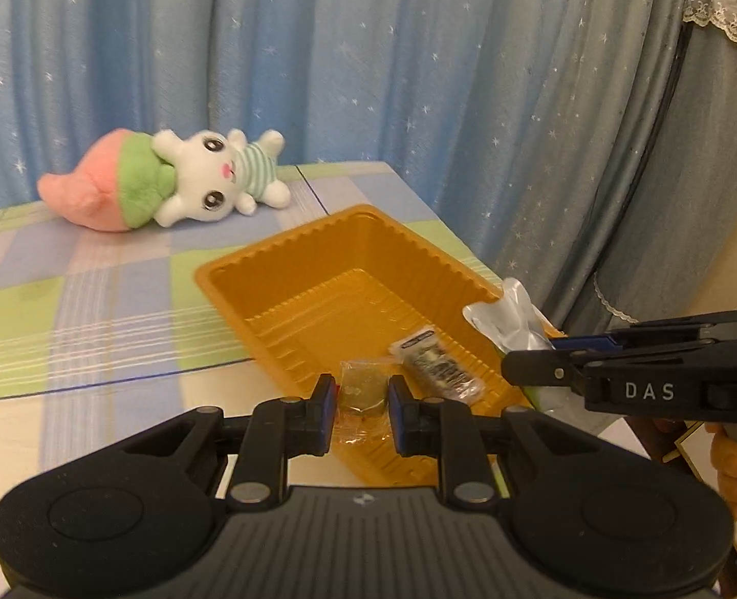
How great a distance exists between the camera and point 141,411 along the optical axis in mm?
269

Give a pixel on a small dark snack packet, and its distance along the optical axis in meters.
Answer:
(439, 366), 0.320 meters

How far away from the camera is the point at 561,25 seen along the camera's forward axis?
684mm

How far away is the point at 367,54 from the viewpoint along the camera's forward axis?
0.592 metres

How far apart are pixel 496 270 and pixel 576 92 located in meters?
0.679

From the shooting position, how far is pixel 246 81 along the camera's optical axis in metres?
0.580

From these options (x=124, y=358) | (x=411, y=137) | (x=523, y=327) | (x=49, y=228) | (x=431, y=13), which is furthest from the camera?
(x=411, y=137)

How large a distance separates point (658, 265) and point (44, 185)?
1.492m

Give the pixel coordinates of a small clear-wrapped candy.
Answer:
(360, 391)

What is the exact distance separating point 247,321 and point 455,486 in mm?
321

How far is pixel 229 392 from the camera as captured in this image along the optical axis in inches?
11.89

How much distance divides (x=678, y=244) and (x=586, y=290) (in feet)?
1.378

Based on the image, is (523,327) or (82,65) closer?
(523,327)

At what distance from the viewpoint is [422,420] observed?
10.3 centimetres

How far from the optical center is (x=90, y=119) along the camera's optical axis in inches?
20.00

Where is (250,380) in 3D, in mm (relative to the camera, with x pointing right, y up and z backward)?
(-102, -70, -314)

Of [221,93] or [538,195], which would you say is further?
[538,195]

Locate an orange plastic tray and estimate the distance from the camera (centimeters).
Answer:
[291, 253], 36.6 centimeters

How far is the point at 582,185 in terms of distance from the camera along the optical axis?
1.025 m

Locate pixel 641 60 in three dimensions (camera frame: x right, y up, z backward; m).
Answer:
(0.805, 0.693, -0.736)
